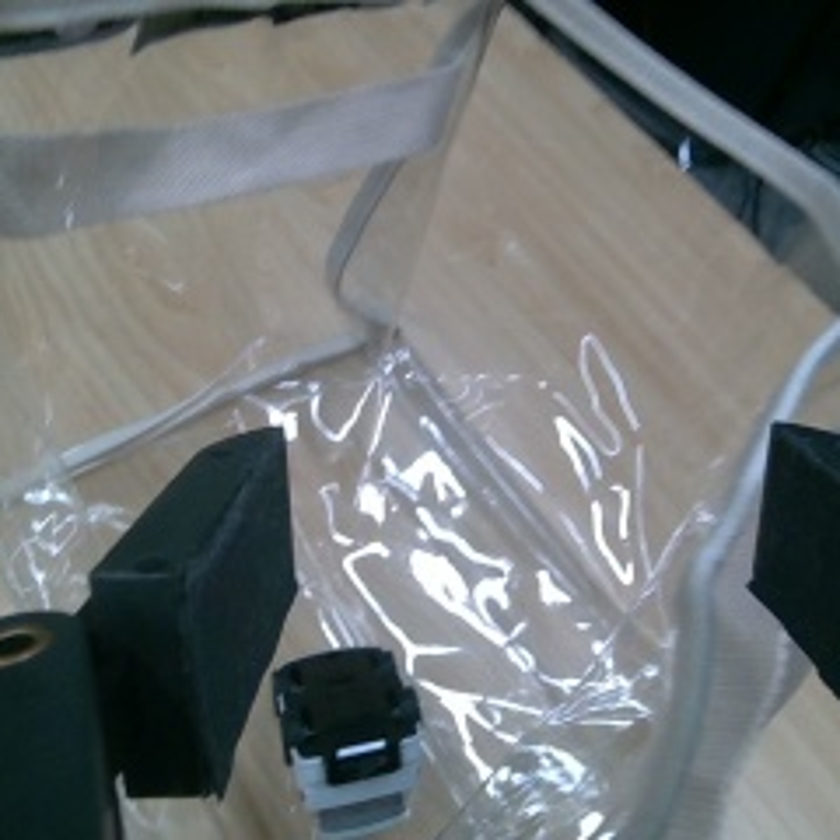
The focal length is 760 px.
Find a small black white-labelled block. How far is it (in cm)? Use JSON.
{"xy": [344, 701], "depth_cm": 22.3}
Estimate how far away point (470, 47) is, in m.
0.243
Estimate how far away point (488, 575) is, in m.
0.316
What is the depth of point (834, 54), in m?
1.406
